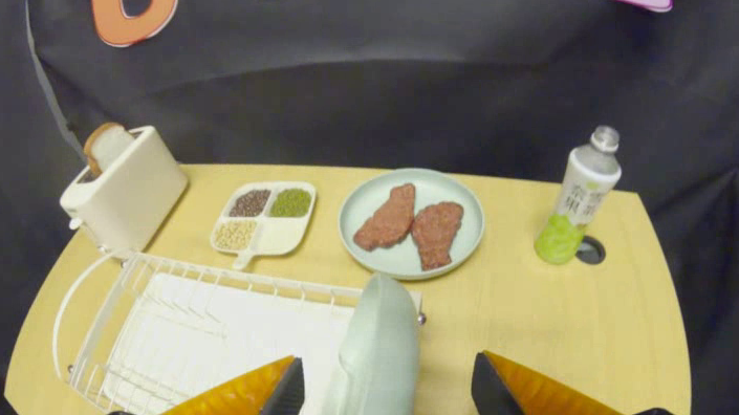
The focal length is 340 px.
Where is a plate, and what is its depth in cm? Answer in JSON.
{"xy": [396, 262], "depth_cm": 45.4}
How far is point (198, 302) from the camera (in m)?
0.40
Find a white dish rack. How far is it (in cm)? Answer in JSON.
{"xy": [196, 323], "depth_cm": 37.7}
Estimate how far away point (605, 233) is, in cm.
47.7
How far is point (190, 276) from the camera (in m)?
0.44
